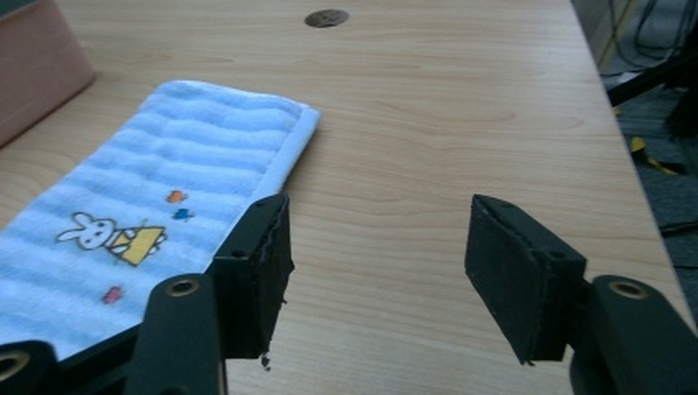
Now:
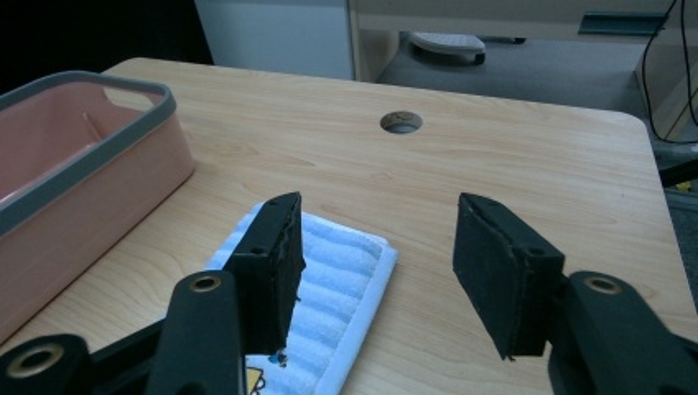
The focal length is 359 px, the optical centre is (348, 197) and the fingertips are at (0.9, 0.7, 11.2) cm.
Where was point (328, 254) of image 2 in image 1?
[243, 121]
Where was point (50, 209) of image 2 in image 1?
out of view
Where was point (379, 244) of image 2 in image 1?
[299, 105]
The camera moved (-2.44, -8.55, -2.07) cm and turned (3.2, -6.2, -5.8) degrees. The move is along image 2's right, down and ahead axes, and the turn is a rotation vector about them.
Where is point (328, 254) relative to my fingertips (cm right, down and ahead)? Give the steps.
In image 1: (243, 121)
Lens distortion: small
Without the rotation = (243, 121) rotated by (-3.2, 6.2, 5.8) degrees = (292, 135)
Shift in y = 135 - 254 = -119 px
Pixels from centre = 135 - 197 = -62 px
Depth = (focal length · move down - pixels from centre · move ahead) / shift = (359 · (-8.55) - (-62) · (-2.07)) / (-119) = (-3069.45 - 128.34) / (-119) = -3197.79 / (-119) = 26.9 cm
Right of the camera = (x - centre x) · depth / focal length = (328 - 348) · 26.9 / 359 = -1.5 cm
Down from the camera = (y - centre y) · depth / focal length = (254 - 197) · 26.9 / 359 = 4.3 cm
Offset = (right, down, depth) - fingertips = (-1.5, 4.3, 26.9) - (0.9, 0.7, 11.2) = (-2.4, 3.6, 15.7) cm
If I closed now, would that point be between the fingertips? no
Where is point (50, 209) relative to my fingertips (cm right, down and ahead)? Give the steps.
In image 1: out of view, so can't triangulate
Estimated depth ≈ 25.6 cm
Right of the camera ≈ -21.5 cm
Down from the camera ≈ 0.9 cm
Offset = (right, down, depth) - fingertips = (-21.5, 0.9, 25.6) - (0.9, 0.7, 11.2) = (-22.4, 0.2, 14.4) cm
If I closed now, would that point be between the fingertips? no
